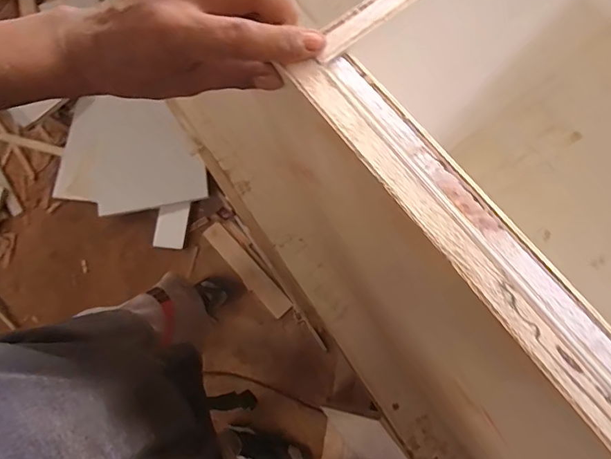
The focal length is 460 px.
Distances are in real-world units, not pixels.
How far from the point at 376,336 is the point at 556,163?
33.8cm

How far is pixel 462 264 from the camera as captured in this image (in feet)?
0.702

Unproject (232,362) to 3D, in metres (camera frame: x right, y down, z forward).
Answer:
(-0.210, 0.381, 1.317)

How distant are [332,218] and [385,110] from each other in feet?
1.190

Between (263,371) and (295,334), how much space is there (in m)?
0.135

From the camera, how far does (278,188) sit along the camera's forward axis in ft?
2.048

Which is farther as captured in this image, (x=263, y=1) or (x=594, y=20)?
(x=594, y=20)

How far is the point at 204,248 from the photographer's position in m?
1.390

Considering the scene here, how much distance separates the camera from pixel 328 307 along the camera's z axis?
56.6 centimetres

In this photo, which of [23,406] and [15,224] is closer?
[23,406]

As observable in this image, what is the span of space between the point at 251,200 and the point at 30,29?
0.371 m

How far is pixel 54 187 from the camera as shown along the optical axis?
146.5 cm

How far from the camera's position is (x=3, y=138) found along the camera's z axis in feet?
5.089

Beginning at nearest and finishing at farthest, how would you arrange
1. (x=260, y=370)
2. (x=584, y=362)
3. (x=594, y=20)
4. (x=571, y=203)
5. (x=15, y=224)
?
(x=584, y=362), (x=571, y=203), (x=594, y=20), (x=260, y=370), (x=15, y=224)

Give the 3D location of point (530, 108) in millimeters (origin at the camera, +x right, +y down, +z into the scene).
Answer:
(309, -167, 625)

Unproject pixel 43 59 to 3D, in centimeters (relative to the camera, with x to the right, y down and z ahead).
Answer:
(-14.9, -9.7, 26.6)

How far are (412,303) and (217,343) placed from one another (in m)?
0.893

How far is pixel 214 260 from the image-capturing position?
1382 millimetres

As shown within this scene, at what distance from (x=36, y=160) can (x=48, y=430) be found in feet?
5.086

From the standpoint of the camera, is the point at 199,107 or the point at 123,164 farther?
the point at 123,164

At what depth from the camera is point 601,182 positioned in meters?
0.599

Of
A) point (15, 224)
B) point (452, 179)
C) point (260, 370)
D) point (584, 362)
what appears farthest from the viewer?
point (15, 224)

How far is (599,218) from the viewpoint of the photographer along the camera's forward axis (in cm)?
58.3
